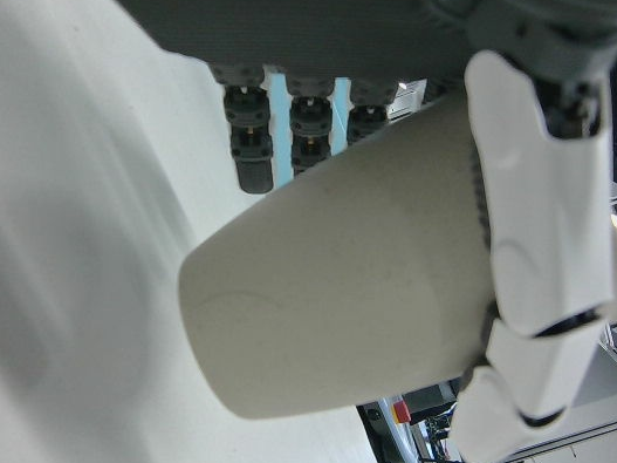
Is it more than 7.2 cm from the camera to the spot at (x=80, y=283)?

yes

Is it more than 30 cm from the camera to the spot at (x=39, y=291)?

no

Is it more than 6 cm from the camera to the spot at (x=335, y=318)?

yes

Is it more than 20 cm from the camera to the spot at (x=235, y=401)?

no

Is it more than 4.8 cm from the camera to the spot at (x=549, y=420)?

yes

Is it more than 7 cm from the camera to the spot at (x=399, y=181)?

yes

